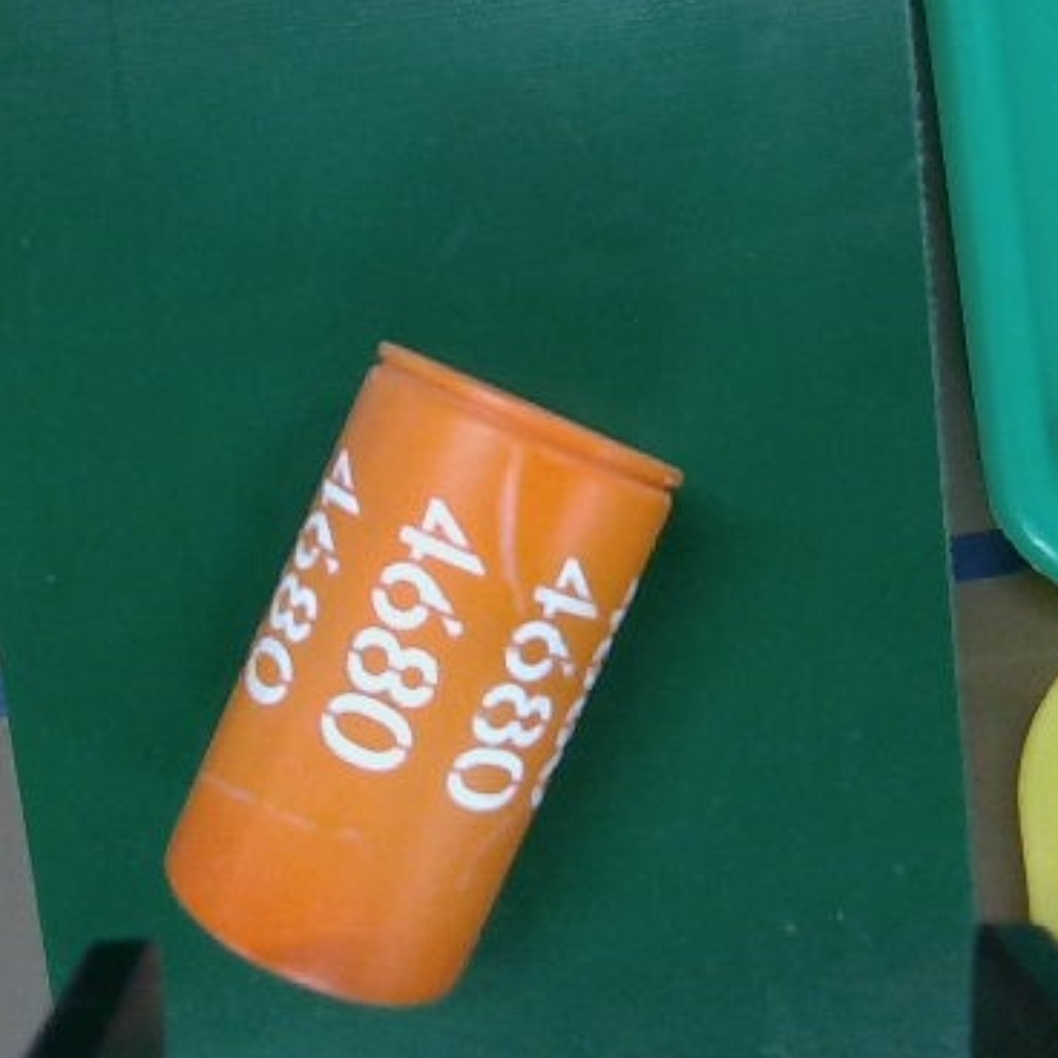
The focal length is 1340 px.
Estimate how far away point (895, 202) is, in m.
0.200
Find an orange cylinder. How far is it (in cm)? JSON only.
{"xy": [458, 585], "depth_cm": 16.6}
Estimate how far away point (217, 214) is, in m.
0.200
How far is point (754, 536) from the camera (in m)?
0.207
